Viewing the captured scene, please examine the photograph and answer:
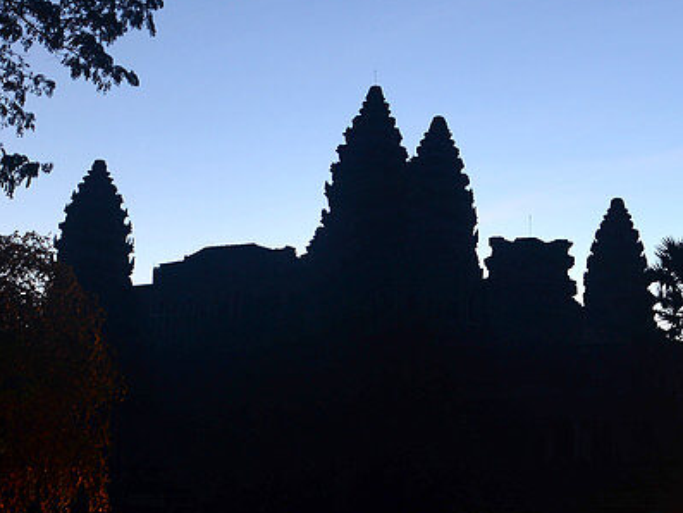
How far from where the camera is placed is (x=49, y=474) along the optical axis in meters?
24.8

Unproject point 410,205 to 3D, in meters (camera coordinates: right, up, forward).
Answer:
(3.82, 2.80, 80.21)

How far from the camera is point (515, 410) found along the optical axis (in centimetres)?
4915

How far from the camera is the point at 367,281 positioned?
7833 centimetres

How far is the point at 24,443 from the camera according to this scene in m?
24.0

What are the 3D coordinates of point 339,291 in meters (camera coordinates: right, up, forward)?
(-0.01, -1.87, 78.86)

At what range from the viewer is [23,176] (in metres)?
16.6

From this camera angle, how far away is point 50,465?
2470cm

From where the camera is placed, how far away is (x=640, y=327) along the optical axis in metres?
51.9

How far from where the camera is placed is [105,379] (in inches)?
1032

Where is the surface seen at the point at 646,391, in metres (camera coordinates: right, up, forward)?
(9.55, -4.30, 44.90)

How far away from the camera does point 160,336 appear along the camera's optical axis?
7214 centimetres
